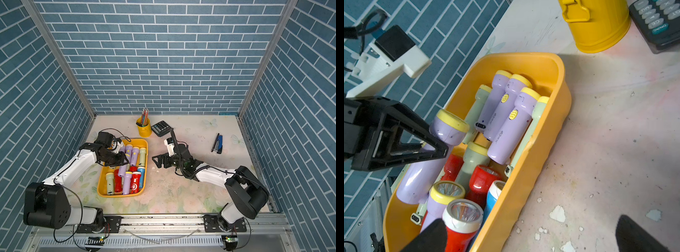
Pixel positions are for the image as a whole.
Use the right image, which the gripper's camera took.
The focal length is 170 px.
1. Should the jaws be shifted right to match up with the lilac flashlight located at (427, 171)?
Nope
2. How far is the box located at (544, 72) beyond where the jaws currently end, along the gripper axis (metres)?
0.230 m along the approach axis.
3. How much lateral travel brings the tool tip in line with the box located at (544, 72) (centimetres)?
I'd say 2.8 cm right.
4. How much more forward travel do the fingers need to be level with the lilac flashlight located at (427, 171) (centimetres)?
Roughly 11.8 cm.
